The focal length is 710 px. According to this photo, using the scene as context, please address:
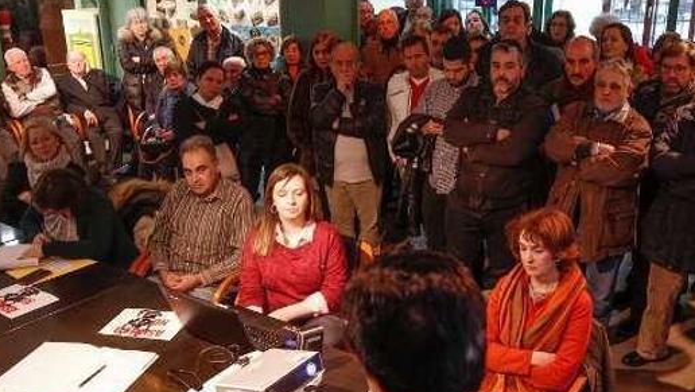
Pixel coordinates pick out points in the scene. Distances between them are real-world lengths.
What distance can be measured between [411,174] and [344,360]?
94.9 inches

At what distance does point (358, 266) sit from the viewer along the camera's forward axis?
331 cm

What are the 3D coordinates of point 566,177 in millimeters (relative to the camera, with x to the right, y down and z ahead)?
(1207, -104, 3844)

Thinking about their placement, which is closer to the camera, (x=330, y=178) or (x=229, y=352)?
(x=229, y=352)

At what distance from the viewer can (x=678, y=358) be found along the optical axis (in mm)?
3880

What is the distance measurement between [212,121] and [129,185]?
1.26 meters

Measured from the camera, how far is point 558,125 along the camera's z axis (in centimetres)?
382

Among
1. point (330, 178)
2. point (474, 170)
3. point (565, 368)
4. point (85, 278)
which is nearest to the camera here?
point (565, 368)

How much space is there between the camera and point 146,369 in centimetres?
256

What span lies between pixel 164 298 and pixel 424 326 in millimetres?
2237

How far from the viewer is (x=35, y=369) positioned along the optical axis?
2589 millimetres

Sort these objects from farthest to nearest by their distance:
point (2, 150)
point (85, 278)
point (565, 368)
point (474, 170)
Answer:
1. point (2, 150)
2. point (474, 170)
3. point (85, 278)
4. point (565, 368)

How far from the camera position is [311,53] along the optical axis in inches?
214

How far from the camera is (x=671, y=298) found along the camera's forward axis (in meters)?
3.67

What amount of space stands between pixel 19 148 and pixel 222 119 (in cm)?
175

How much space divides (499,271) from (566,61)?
1.38 meters

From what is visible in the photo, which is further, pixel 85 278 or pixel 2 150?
pixel 2 150

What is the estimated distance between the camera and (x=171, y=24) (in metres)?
8.86

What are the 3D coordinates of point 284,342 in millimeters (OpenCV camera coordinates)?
(-207, 494, 2398)

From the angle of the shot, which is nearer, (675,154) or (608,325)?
(675,154)

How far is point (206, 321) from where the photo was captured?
8.61 ft

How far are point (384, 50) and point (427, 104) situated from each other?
6.69 ft

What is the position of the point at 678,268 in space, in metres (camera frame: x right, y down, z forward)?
(1.71, 0.38, 3.55)
